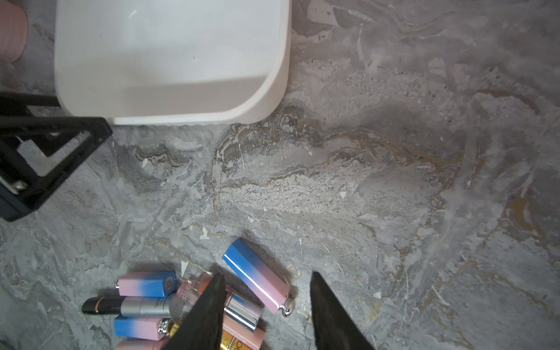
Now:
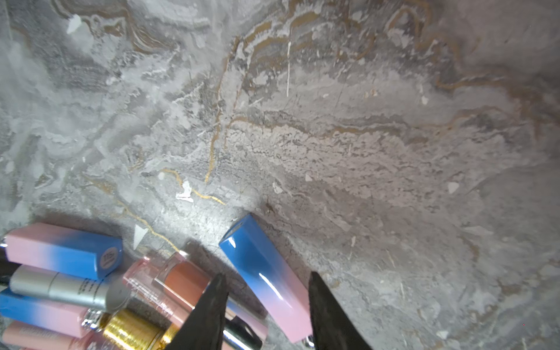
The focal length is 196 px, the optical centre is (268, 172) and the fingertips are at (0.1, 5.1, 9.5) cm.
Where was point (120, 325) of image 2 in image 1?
[177, 327]
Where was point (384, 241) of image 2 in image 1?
[317, 237]
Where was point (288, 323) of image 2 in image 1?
[269, 301]
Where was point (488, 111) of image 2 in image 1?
[344, 149]
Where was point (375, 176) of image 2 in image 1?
[299, 199]
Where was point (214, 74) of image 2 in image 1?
[208, 168]
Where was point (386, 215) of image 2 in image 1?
[313, 220]
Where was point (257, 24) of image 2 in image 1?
[223, 140]
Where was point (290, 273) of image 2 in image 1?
[269, 270]
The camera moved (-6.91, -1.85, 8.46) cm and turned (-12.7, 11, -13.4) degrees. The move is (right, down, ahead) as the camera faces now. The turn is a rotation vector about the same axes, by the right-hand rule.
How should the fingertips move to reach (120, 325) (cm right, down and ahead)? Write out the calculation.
Match in image 1: (177, 327)
Lens distortion: small
Without the rotation = (177, 327) rotated by (12.7, -11, 13.4) degrees = (113, 252)
Disparity in y = 252 − 325 = -73 px
Pixels from centre = 252 − 172 = 80 px
Depth = (focal length × move down − pixels from centre × move ahead) / disparity = (196 × (-1.85) − 80 × 8.46) / (-73) = (-362.6 − 676.8) / (-73) = -1039.4 / (-73) = 14.2 cm
Right of the camera ≈ -10.8 cm
Down from the camera ≈ 10.4 cm
Offset = (right, down, depth) − fingertips = (-10.8, 10.4, 14.2) − (0.1, 5.1, 9.5) = (-10.9, 5.3, 4.7) cm
Between the fingers? no
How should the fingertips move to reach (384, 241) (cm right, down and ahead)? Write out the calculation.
Match in image 1: (317, 237)
Lens distortion: small
Without the rotation = (317, 237) rotated by (12.7, -11, 13.4) degrees = (267, 195)
Disparity in x = 267 − 384 = -117 px
Pixels from centre = 267 − 268 = -1 px
Depth = (focal length × move right − pixels from centre × move ahead) / disparity = (196 × (-6.91) − (-1) × 8.46) / (-117) = (-1354.36 − (-8.46)) / (-117) = -1345.9 / (-117) = 11.5 cm
Right of the camera ≈ 6.8 cm
Down from the camera ≈ 3.8 cm
Offset = (right, down, depth) − fingertips = (6.8, 3.8, 11.5) − (0.1, 5.1, 9.5) = (6.7, -1.3, 2.0) cm
Between the fingers? no
